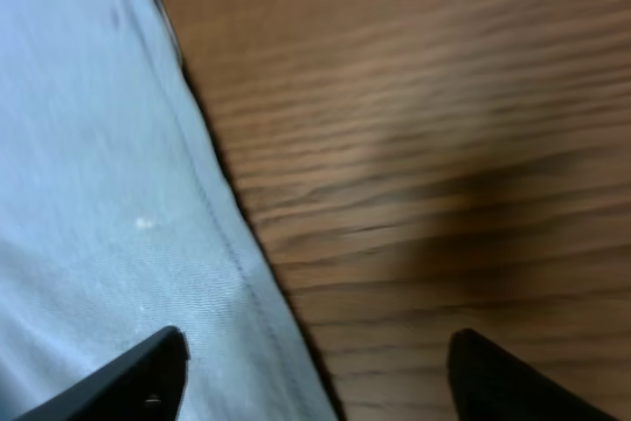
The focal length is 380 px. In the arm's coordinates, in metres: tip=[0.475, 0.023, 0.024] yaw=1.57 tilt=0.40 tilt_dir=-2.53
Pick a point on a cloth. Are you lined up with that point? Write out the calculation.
Cloth: at (103, 252)
Where the gripper would land: (338, 306)
Gap right in the image ~ -0.094 m
Gap up in the image ~ 0.012 m
Image right, in the arm's axes = (cos(yaw), sin(yaw)) = (cos(1.57), sin(1.57)) = (0.001, 1.000)
Image up, in the arm's axes = (-sin(yaw), cos(yaw)) = (-1.000, 0.001)
Move = gap right * image right + gap up * image up = -0.094 * (0.001, 1.000) + 0.012 * (-1.000, 0.001) = (-0.012, -0.094) m
Target = tip + move = (0.475, 0.023) + (-0.012, -0.094) = (0.463, -0.071) m
Length of the move = sqrt((-0.012)**2 + (-0.094)**2) = 0.095 m
Lined up (within 0.02 m)? 0.095 >= 0.02, so no
